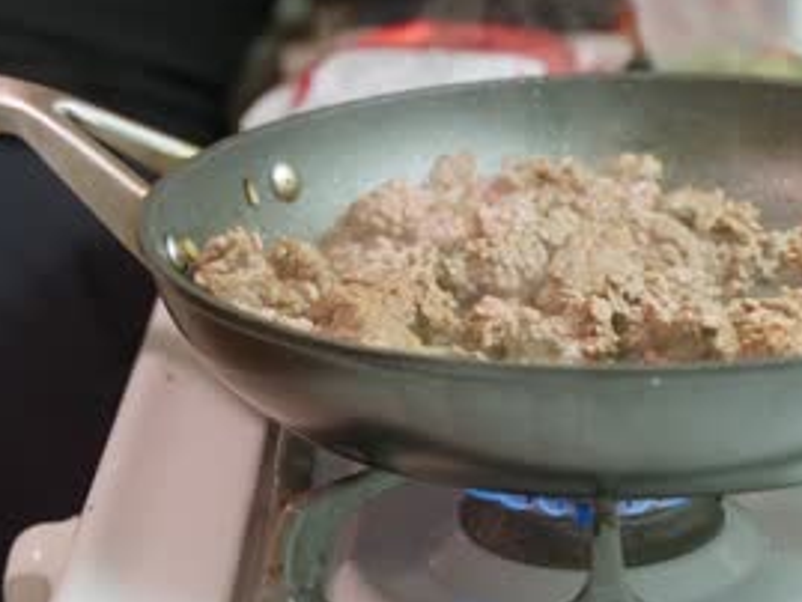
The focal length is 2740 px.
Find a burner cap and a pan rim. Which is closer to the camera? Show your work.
Burner cap: pixel (579, 534), depth ≈ 89.0 cm
Pan rim: pixel (612, 368), depth ≈ 76.7 cm
Depths: 76.7 < 89.0
Answer: pan rim
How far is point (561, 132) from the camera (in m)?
1.052
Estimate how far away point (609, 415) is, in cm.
77.4
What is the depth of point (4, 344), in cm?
129.8
